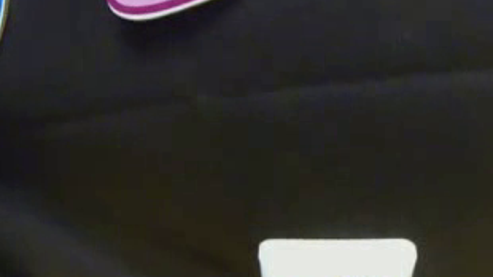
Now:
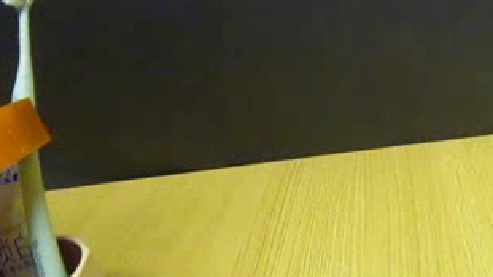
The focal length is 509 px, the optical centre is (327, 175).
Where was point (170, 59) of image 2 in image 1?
[473, 207]
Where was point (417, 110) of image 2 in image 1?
out of view
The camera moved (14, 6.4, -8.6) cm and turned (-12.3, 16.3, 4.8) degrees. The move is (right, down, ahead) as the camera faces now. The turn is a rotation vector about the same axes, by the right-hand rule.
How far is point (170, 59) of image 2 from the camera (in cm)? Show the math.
Match in image 1: (473, 207)
Lens distortion: too large to triangulate
Depth: about 43.2 cm
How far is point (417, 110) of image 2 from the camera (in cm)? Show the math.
Match in image 1: out of view, so can't triangulate
Depth: about 46.4 cm
